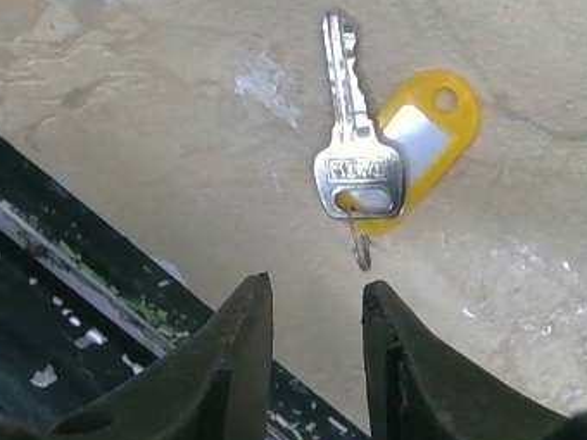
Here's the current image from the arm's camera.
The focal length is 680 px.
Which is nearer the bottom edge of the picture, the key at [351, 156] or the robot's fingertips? the robot's fingertips
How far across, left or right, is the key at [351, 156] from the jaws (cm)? 1 centimeter to the right
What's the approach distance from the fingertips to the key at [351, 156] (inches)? 2 inches
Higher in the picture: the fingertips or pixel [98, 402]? the fingertips
